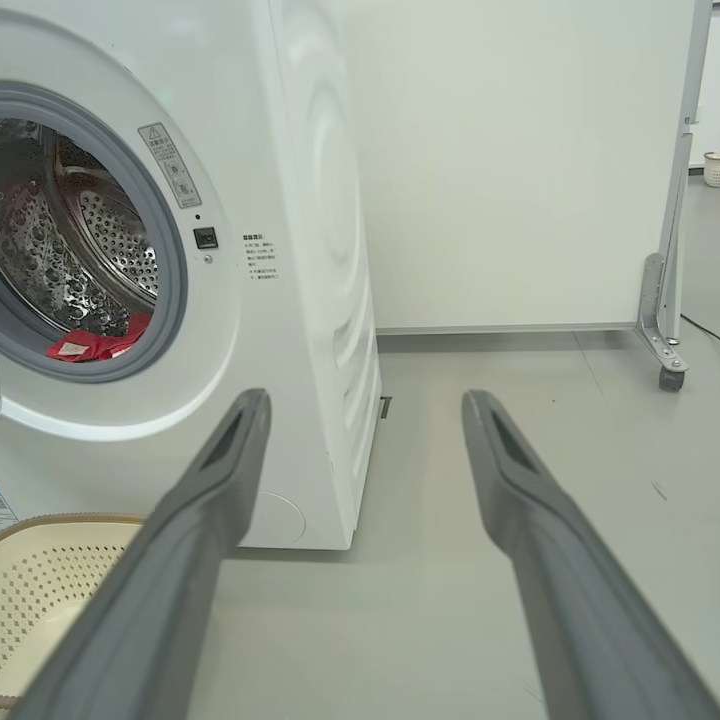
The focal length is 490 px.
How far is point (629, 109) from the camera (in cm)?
79.3
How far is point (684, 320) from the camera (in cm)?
114.9
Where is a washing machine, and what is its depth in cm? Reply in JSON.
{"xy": [109, 136], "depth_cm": 44.2}
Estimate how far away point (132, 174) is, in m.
0.455
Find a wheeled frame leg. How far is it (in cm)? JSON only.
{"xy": [651, 286], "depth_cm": 92.5}
